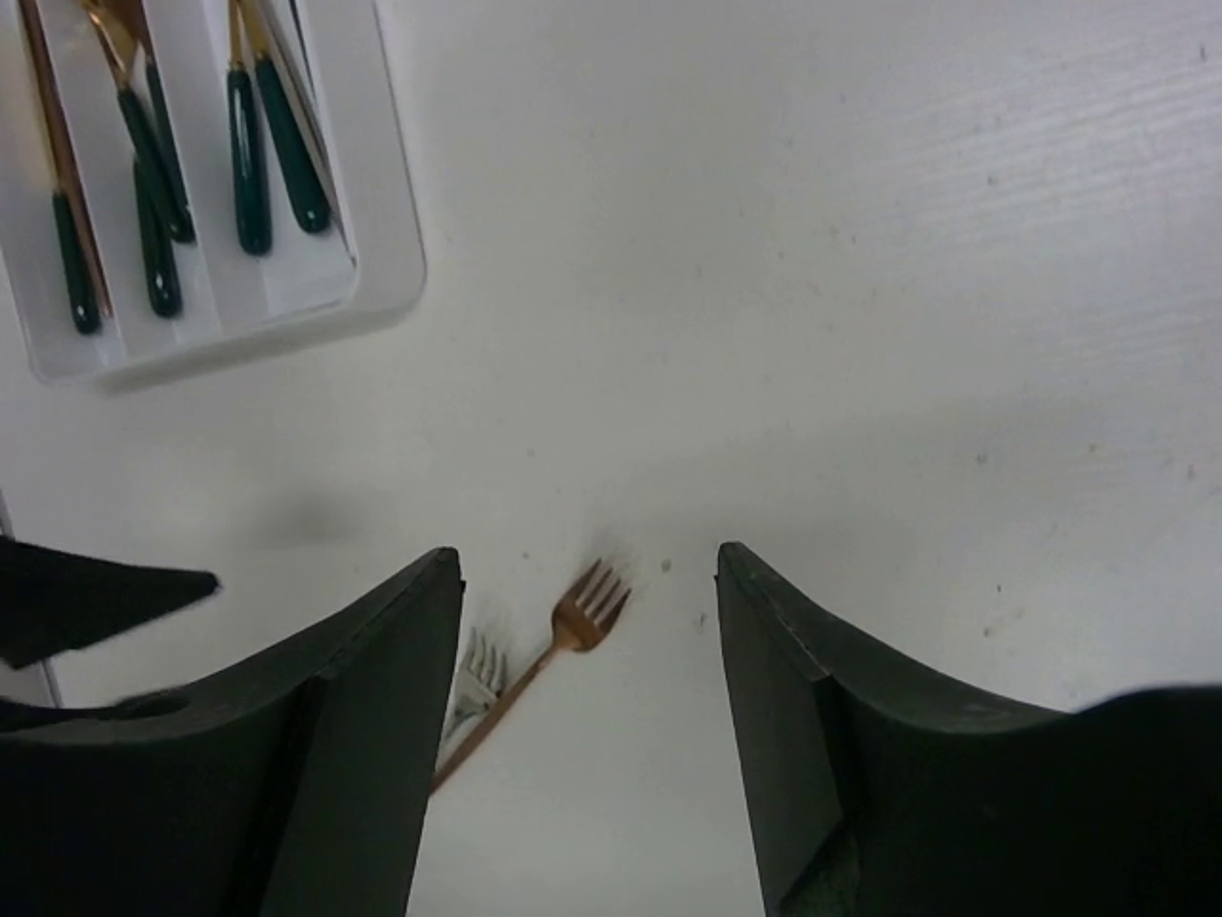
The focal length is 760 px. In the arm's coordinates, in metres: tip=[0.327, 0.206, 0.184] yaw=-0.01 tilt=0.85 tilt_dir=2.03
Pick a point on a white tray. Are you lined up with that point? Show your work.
White tray: pixel (363, 268)
Spot straight below the gripper: (793, 458)
Offset right in the image: about -0.167 m
Offset up in the image: about 0.077 m
Image right, in the arm's axes = (cos(yaw), sin(yaw)) = (cos(-0.01), sin(-0.01)) = (1.000, -0.010)
Image up, in the arm's axes = (-sin(yaw), cos(yaw)) = (0.010, 1.000)
Move = offset right * image right + offset up * image up = -0.167 * (1.000, -0.010) + 0.077 * (0.010, 1.000) = (-0.166, 0.079) m
Goal = tip + move = (0.327, 0.206) + (-0.166, 0.079) = (0.161, 0.285) m
Length of the move = sqrt((-0.166)^2 + 0.079^2) = 0.184 m
Lined up (within 0.02 m)? 0.184 >= 0.02, so no
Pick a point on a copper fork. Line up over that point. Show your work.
Copper fork: pixel (587, 610)
Spot straight below the gripper: (793, 458)
Offset right in the image: about -0.091 m
Offset up in the image: about -0.073 m
Image right, in the arm's axes = (cos(yaw), sin(yaw)) = (cos(-0.01), sin(-0.01)) = (1.000, -0.010)
Image up, in the arm's axes = (-sin(yaw), cos(yaw)) = (0.010, 1.000)
Move = offset right * image right + offset up * image up = -0.091 * (1.000, -0.010) + (-0.073) * (0.010, 1.000) = (-0.092, -0.072) m
Goal = tip + move = (0.327, 0.206) + (-0.092, -0.072) = (0.235, 0.134) m
Length of the move = sqrt((-0.092)^2 + (-0.072)^2) = 0.117 m
Already lined up (within 0.02 m)? 0.117 >= 0.02, so no
